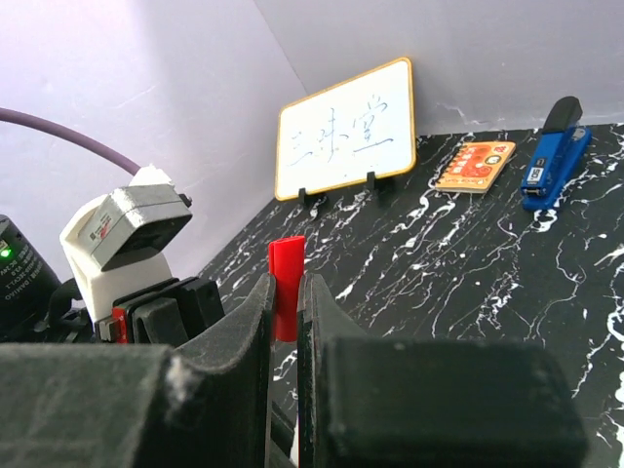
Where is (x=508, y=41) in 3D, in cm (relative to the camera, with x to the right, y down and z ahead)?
(27.0, -27.0, 52.2)

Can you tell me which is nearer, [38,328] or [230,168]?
[38,328]

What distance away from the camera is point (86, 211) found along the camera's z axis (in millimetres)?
181

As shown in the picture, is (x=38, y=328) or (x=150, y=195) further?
(x=38, y=328)

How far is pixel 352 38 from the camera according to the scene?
0.706m

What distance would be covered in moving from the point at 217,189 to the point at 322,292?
29.12 inches

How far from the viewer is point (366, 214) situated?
0.622 metres

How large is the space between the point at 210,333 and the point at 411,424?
64 millimetres

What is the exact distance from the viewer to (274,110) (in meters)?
0.863

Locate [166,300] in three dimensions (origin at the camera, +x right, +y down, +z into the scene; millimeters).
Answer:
(-76, 33, 199)

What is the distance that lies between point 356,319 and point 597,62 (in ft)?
1.420

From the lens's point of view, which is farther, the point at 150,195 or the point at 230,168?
the point at 230,168

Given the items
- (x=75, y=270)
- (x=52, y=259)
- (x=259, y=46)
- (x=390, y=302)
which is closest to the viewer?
(x=75, y=270)

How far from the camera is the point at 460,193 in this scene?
21.14 inches

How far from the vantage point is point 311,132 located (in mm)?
753

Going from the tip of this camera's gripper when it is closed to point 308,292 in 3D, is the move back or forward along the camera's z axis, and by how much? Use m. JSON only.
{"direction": "back", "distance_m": 0.032}

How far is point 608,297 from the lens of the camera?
33.0cm

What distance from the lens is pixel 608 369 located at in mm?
292

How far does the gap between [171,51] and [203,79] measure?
75 millimetres

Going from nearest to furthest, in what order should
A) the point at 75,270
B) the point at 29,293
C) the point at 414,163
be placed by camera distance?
the point at 75,270, the point at 29,293, the point at 414,163

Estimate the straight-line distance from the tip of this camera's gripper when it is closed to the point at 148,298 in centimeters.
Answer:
9.6

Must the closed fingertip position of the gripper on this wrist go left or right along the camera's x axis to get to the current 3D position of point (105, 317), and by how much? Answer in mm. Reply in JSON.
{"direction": "left", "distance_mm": 97}

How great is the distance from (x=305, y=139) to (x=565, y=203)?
1.548ft

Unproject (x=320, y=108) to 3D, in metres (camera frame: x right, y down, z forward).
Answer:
(0.015, -0.253, 0.751)

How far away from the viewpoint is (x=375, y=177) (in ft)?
2.075

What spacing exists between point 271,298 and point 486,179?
481mm

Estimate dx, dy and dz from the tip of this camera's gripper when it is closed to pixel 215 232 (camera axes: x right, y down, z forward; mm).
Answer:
(-201, -28, 679)
